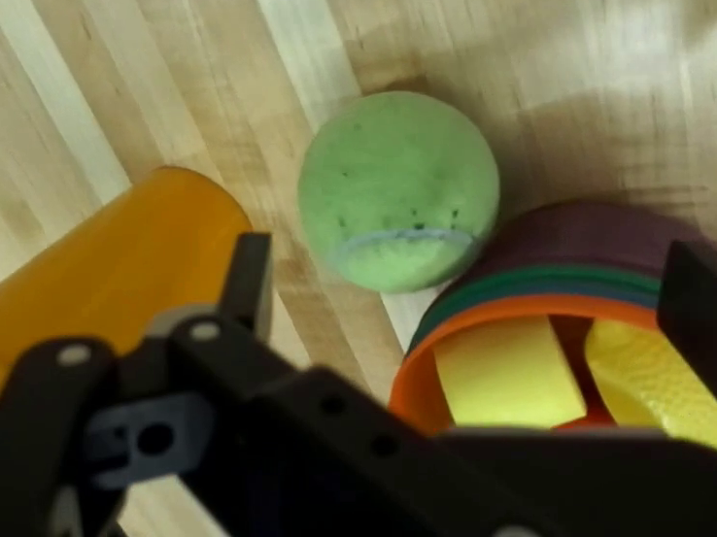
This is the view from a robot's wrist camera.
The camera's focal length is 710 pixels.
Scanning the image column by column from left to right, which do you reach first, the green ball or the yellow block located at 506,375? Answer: the green ball
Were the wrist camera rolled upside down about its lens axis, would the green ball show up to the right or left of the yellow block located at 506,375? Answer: right
